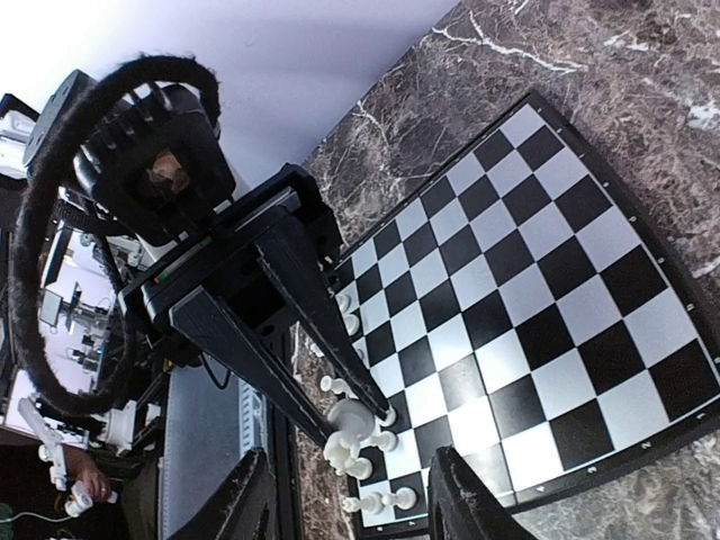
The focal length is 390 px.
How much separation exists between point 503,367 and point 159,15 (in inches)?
23.99

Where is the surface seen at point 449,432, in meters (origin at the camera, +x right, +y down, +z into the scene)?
(0.066, 0.106, 0.233)

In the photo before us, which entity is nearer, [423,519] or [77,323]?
[423,519]

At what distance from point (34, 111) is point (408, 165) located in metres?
0.44

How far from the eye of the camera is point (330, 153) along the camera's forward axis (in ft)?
1.85

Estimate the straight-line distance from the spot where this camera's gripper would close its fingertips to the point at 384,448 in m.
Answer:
0.19

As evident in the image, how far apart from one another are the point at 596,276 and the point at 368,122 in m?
0.40

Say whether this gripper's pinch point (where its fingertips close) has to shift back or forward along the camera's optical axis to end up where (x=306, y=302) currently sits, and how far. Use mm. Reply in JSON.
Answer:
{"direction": "forward", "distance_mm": 44}

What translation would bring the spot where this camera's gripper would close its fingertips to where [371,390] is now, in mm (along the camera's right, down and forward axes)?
(8, -9, 39)

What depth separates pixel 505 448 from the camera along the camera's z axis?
200 mm

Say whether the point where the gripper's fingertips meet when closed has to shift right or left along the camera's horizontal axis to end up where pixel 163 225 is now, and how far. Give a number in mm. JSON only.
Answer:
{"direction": "left", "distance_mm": 57}

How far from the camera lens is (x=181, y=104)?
0.08 m

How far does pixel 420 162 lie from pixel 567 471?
0.32m

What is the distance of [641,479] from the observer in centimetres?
14.2

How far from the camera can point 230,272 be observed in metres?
0.15

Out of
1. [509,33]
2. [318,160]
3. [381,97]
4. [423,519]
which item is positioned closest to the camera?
[423,519]

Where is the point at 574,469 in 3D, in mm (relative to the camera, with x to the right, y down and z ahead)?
(120, 106, 163)

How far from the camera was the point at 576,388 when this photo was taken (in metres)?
0.18

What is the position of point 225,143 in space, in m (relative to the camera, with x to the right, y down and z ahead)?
(-0.223, -0.229, 0.645)

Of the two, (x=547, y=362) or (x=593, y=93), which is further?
(x=593, y=93)

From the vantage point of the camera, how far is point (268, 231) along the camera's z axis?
145 millimetres

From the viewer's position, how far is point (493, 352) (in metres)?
0.23

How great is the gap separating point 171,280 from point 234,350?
40 mm

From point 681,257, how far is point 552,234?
8.6 centimetres

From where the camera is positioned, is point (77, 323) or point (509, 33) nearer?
point (509, 33)

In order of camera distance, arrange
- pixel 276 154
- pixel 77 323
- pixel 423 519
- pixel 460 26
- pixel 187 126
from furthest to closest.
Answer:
1. pixel 77 323
2. pixel 276 154
3. pixel 460 26
4. pixel 423 519
5. pixel 187 126

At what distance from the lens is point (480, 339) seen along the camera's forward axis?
242mm
